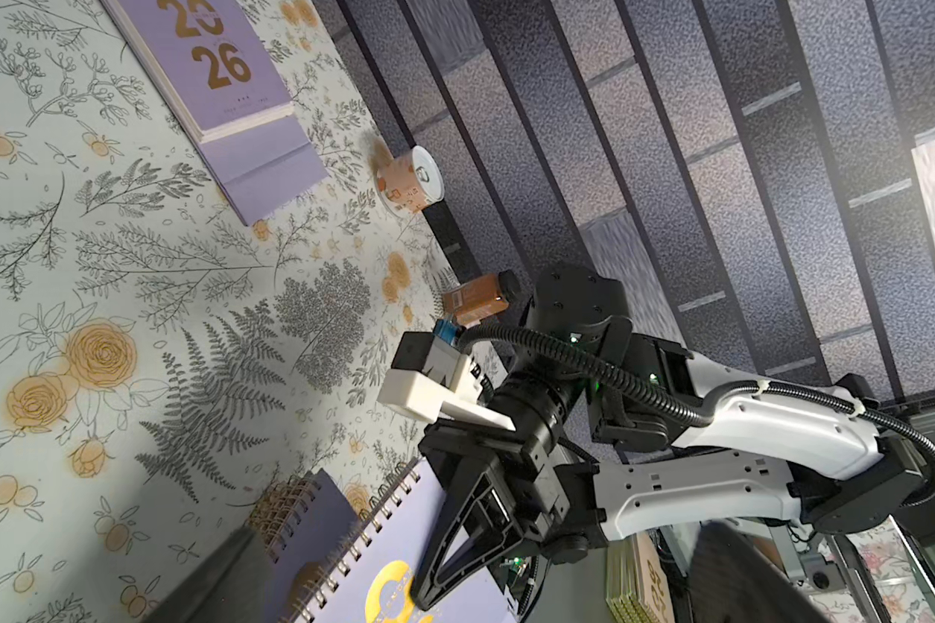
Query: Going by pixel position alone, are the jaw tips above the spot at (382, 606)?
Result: yes
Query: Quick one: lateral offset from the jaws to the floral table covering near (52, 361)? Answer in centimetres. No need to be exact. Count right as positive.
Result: -24
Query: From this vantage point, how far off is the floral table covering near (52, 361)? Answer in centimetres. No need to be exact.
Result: 28
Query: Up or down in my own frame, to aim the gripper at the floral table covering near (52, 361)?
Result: down
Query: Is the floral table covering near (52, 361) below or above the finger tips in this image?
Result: above
